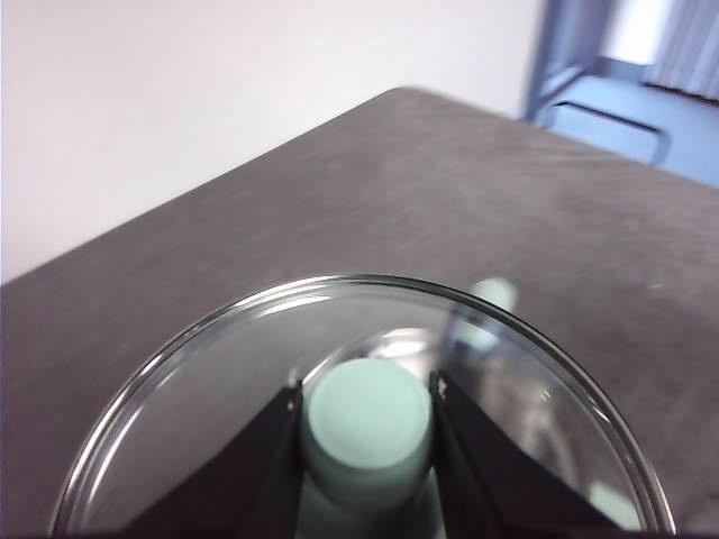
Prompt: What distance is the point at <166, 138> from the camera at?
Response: 604 millimeters

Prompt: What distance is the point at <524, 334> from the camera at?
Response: 179 millimeters

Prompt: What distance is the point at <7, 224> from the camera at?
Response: 507 millimeters

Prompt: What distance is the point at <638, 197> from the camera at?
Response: 691 millimeters

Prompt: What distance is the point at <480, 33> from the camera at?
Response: 1095 millimeters

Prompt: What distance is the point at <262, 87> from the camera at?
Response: 682 millimeters

